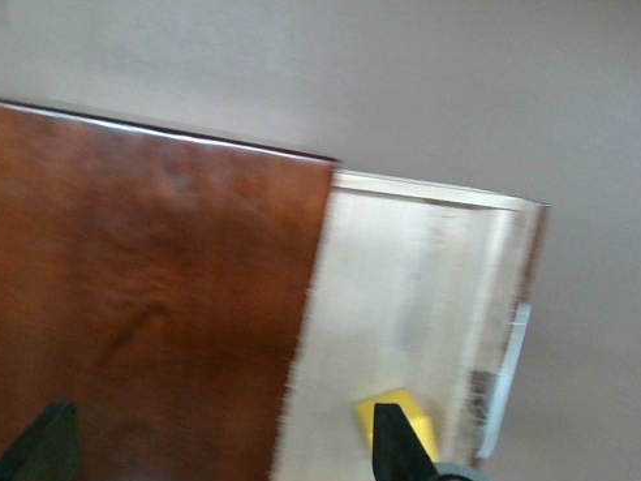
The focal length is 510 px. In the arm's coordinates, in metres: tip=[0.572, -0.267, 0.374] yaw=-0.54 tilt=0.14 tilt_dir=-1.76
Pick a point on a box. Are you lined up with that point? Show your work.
Box: at (110, 296)
Spot straight below the gripper: (229, 262)
Gap right in the image ≈ -0.079 m
Gap up in the image ≈ -0.020 m
Image right, in the arm's axes = (cos(yaw), sin(yaw)) = (cos(-0.54), sin(-0.54)) = (0.858, -0.514)
Image up, in the arm's axes = (-sin(yaw), cos(yaw)) = (0.514, 0.858)
Move = gap right · image right + gap up · image up = -0.079 · (0.858, -0.514) + (-0.020) · (0.514, 0.858) = (-0.078, 0.023) m
Target = tip + move = (0.572, -0.267) + (-0.078, 0.023) = (0.494, -0.244) m
Distance to move = √((-0.078)² + 0.023²) = 0.081 m
Lined up (within 0.02 m)? 0.081 ≥ 0.02, so no
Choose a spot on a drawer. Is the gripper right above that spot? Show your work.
Drawer: at (411, 286)
Spot straight below the gripper: (229, 262)
Gap right in the image ≈ 0.158 m
Gap up in the image ≈ -0.058 m
Image right, in the arm's axes = (cos(yaw), sin(yaw)) = (cos(-0.54), sin(-0.54)) = (0.858, -0.514)
Image up, in the arm's axes = (-sin(yaw), cos(yaw)) = (0.514, 0.858)
Move = gap right · image right + gap up · image up = 0.158 · (0.858, -0.514) + (-0.058) · (0.514, 0.858) = (0.106, -0.131) m
Target = tip + move = (0.572, -0.267) + (0.106, -0.131) = (0.678, -0.398) m
Distance to move = √(0.106² + (-0.131)²) = 0.169 m
Lined up (within 0.02 m)? 0.169 ≥ 0.02, so no
